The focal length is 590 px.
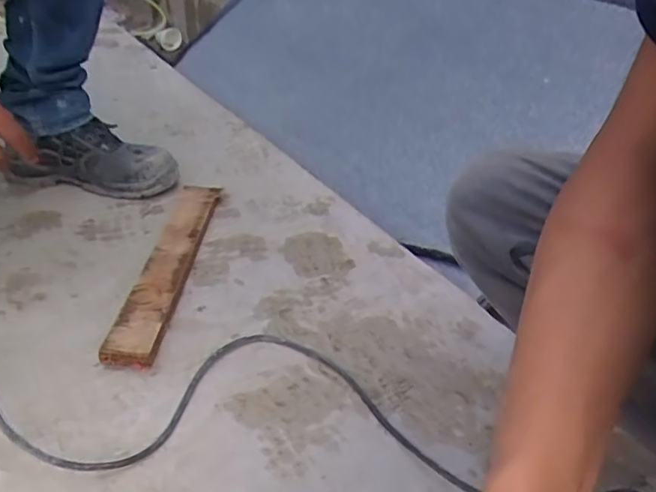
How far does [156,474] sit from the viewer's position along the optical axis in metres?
0.533

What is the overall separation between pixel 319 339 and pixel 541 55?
0.717 metres

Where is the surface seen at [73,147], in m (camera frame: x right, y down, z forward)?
(-0.403, -0.156, 0.936)

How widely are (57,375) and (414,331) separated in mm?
406

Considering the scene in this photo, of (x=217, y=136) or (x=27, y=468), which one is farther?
(x=217, y=136)

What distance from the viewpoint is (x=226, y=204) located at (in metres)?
0.946

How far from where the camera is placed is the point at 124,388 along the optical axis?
0.612m

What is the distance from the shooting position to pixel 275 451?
56.2 centimetres

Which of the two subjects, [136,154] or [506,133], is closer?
[136,154]

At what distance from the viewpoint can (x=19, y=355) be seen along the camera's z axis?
645 millimetres

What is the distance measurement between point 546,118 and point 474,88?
0.189 metres

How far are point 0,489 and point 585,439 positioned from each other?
49.5 centimetres

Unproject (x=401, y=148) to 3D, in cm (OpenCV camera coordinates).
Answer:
(14.2, -18.8, 113.8)

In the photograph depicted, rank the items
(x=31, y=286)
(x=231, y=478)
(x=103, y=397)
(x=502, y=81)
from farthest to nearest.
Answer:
1. (x=502, y=81)
2. (x=31, y=286)
3. (x=103, y=397)
4. (x=231, y=478)

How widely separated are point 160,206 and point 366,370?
18.11 inches

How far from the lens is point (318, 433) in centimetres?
58.4

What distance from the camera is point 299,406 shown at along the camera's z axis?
24.03 inches

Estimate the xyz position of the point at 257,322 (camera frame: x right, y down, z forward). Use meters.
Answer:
(-0.085, 0.092, 0.715)

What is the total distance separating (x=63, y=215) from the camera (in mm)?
908

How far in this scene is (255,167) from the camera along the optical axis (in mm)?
1073

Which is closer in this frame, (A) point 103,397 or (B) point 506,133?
(A) point 103,397

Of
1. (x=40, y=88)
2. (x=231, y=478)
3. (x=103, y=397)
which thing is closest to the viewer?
(x=231, y=478)

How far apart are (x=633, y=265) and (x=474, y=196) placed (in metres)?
0.172
